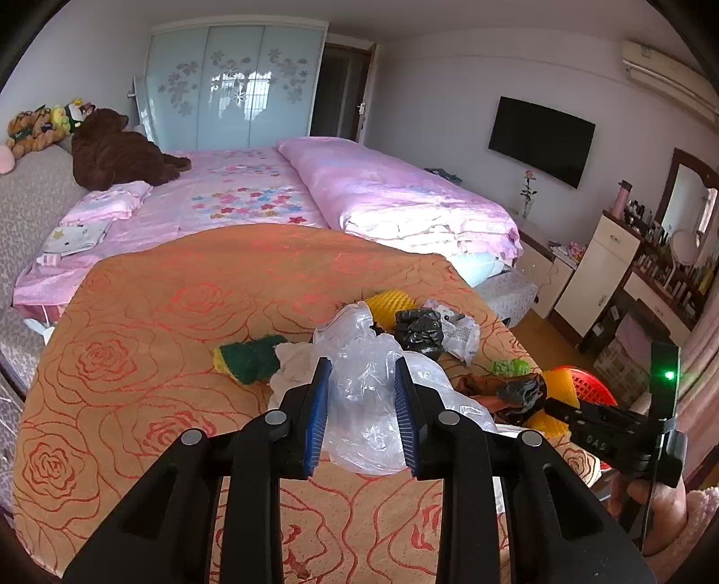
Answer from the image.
Compute the depth of point x=386, y=352 in camera coordinates. I need it in metres.
=> Point x=386, y=352 sits about 0.12 m away.
What's the camera depth reading for point x=229, y=147 (metres)?
=> I'd estimate 2.80 m.
Is it the case that point x=408, y=136 is closer to the camera than point x=229, y=356? (yes/no)
=> No
Depth to point x=459, y=266, please. I need it in metres.
=> I'd say 0.91 m.
depth of point x=459, y=163
I need it in metres.
=> It's 2.36 m away.
